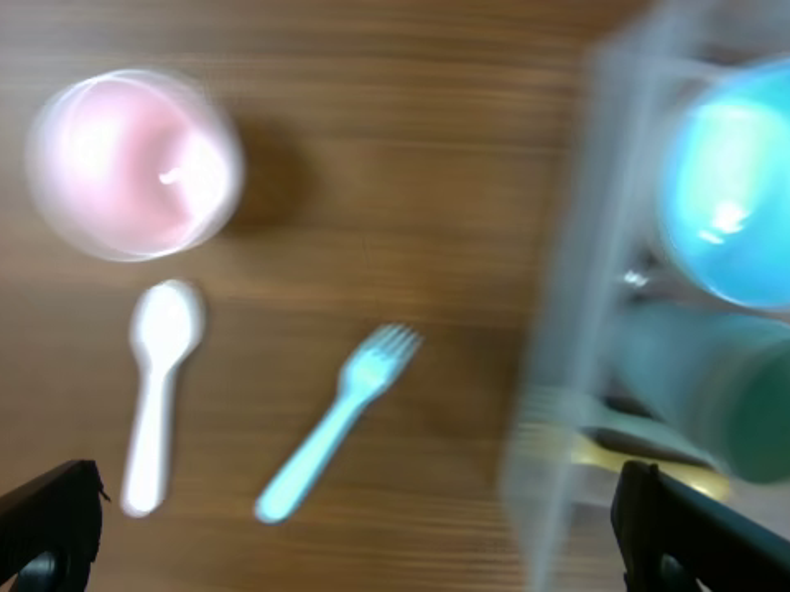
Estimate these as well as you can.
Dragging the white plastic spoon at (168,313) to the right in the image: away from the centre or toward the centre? toward the centre
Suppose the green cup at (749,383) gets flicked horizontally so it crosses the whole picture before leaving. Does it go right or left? left
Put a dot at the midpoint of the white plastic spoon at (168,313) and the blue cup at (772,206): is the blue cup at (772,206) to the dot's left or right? right
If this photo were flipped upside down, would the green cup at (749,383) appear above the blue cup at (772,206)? yes
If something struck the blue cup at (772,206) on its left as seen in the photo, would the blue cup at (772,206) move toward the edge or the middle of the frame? the edge
